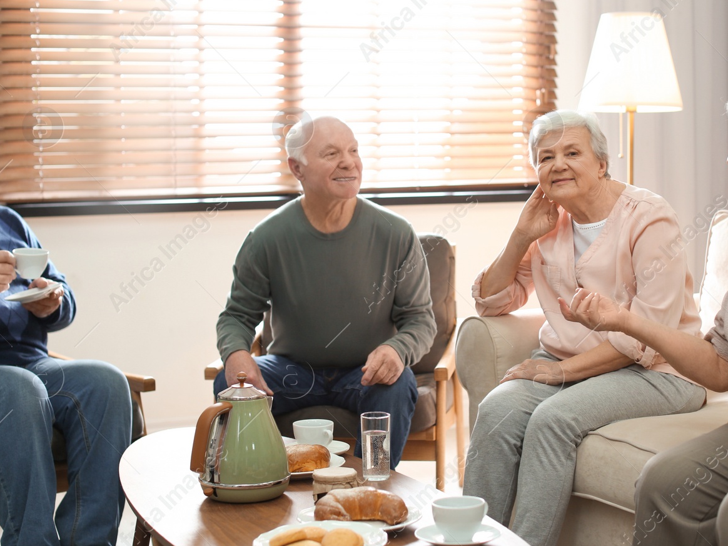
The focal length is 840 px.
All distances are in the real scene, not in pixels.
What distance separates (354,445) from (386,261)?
56 centimetres

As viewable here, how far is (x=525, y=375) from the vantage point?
2.07 m

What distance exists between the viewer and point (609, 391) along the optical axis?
1893mm

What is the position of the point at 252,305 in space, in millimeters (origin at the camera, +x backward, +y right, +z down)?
(-2476, -322, 94)

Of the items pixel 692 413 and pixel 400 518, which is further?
pixel 692 413

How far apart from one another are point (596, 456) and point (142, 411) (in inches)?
50.6

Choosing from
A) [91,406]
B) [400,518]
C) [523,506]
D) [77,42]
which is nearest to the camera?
[400,518]

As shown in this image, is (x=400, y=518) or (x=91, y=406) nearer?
(x=400, y=518)

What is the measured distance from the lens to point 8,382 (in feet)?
6.90

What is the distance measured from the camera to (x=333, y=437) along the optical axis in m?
2.14

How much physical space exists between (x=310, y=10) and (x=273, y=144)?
58cm

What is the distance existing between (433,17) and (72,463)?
94.3 inches

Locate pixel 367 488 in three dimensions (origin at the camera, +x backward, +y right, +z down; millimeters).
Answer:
(-1412, 6, 359)

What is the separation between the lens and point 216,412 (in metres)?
1.52

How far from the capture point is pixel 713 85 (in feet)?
12.5

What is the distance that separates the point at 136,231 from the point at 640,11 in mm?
2426

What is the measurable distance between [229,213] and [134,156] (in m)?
0.44

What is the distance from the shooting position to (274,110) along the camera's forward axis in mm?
3550

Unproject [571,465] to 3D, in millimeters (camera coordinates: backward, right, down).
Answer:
(-1815, 452, 420)

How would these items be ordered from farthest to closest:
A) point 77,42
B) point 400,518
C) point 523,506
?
point 77,42 → point 523,506 → point 400,518

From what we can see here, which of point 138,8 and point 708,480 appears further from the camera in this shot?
point 138,8

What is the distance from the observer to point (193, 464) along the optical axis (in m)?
1.54

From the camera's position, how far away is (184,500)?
5.19 feet
